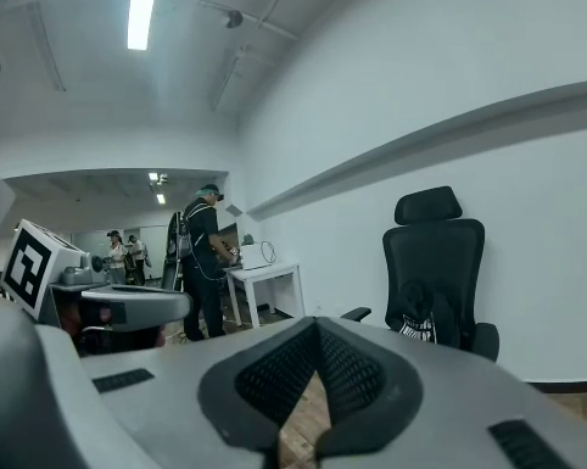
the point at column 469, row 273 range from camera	0.57 metres
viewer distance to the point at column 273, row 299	2.36 metres
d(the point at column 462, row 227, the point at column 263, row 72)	2.59 metres
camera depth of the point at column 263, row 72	1.82 metres
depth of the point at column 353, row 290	1.28 metres
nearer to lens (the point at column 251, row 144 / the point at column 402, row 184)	The point at column 402, row 184
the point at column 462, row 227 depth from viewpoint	0.61 metres
